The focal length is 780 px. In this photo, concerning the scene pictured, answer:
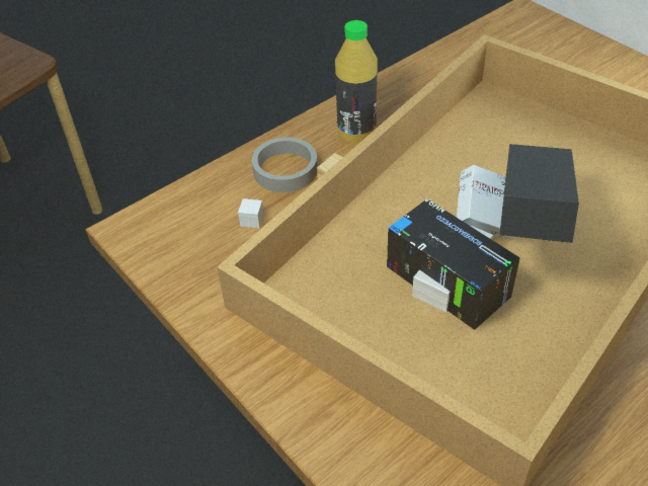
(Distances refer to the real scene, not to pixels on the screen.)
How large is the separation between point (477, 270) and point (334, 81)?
1652mm

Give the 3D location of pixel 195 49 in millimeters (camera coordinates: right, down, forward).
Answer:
(-426, -645, 2582)

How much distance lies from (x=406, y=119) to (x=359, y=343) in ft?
1.307

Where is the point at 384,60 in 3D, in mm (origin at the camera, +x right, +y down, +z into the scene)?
(194, -589, 2500)

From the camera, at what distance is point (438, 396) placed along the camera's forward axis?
0.763 m

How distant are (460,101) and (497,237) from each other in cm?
29.3

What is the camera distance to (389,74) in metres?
1.268

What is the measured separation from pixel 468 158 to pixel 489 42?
206mm

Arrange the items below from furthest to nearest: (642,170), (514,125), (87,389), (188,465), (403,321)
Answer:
(87,389) > (188,465) > (514,125) > (642,170) > (403,321)

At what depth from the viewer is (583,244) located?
992 millimetres

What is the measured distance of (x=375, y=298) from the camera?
944 mm

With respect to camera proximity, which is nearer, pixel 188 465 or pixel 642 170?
pixel 642 170

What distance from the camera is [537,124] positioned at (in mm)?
1163

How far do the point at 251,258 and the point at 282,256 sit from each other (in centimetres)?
6.8

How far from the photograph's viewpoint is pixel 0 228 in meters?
2.030

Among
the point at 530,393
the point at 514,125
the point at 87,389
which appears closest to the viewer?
the point at 530,393

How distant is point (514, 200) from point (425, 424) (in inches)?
10.04

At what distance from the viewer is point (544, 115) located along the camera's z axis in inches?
46.27

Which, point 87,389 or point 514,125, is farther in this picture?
point 87,389

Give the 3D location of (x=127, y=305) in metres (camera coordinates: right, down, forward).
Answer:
(-0.466, 0.147, 1.837)

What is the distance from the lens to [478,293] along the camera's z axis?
0.859m

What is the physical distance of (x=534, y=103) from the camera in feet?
3.926
